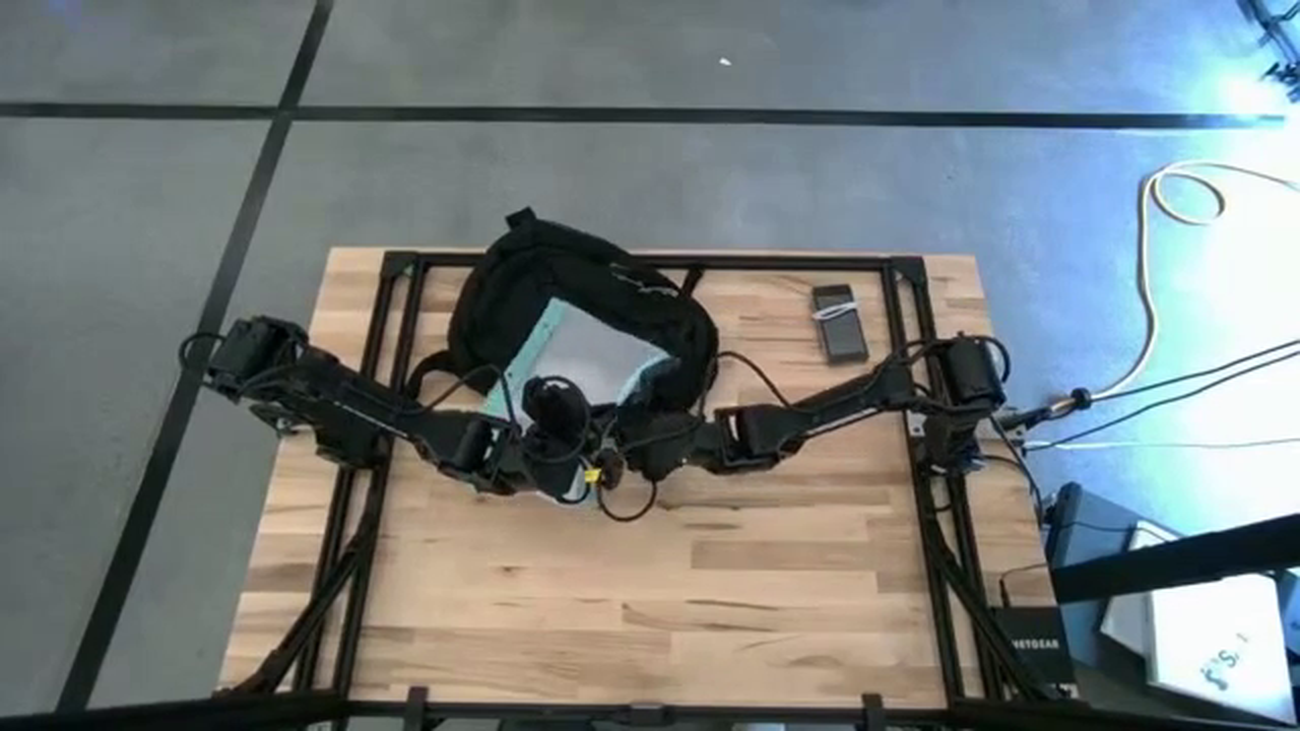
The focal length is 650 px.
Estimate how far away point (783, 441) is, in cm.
77.7
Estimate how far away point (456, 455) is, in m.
0.741
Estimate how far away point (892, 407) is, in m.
0.700
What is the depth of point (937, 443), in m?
0.911
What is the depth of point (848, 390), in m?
0.733
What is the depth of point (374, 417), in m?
0.702
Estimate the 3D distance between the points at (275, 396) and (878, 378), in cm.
64.9
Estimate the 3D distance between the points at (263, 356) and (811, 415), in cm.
61.2
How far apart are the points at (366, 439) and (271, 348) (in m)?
0.260
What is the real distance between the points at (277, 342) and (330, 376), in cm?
8.3
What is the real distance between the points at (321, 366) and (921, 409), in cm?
64.1
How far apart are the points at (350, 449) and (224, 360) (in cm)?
25.2
